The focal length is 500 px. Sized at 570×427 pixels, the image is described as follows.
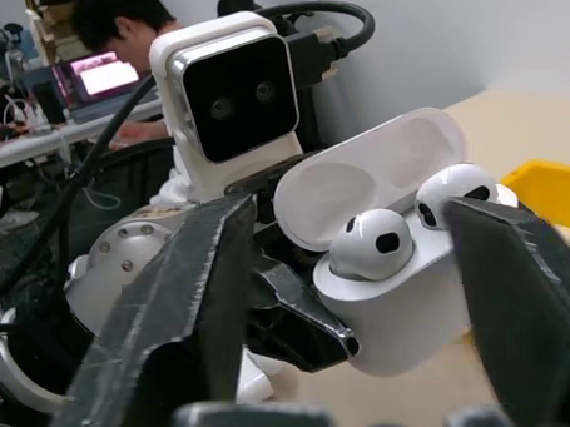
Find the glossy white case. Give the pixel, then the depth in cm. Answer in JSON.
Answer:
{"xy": [404, 298], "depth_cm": 11.3}

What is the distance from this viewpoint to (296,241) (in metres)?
0.126

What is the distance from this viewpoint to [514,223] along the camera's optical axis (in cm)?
7.5

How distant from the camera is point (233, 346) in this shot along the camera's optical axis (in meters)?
0.077

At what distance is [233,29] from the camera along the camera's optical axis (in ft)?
0.593

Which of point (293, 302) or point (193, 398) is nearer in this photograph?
point (193, 398)

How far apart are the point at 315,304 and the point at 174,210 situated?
0.468 ft

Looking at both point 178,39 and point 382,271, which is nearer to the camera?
point 382,271

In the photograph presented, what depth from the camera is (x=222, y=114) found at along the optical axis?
0.182m

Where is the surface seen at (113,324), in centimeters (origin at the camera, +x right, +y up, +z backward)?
(-2.2, -1.4, -6.6)

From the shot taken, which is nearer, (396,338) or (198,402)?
(198,402)

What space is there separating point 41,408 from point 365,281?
0.209 metres

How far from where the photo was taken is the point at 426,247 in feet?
0.377

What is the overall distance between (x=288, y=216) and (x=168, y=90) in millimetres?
86

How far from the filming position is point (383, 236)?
0.114 m

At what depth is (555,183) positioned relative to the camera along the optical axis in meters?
0.411

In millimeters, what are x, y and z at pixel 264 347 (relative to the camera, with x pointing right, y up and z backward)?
(-6, -40, -150)

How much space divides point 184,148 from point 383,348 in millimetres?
112
